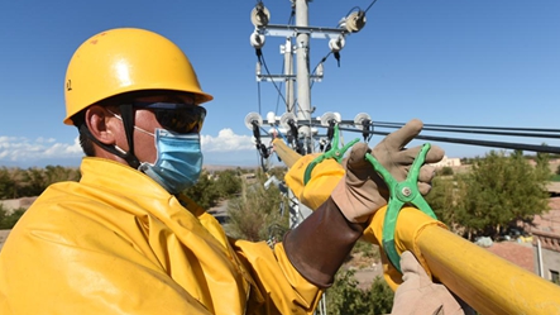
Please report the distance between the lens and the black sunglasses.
About 78.6 cm

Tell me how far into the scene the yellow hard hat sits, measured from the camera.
About 75.5 cm

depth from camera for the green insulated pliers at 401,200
About 67.8 cm

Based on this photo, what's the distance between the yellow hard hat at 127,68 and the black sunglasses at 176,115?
About 11.7 cm

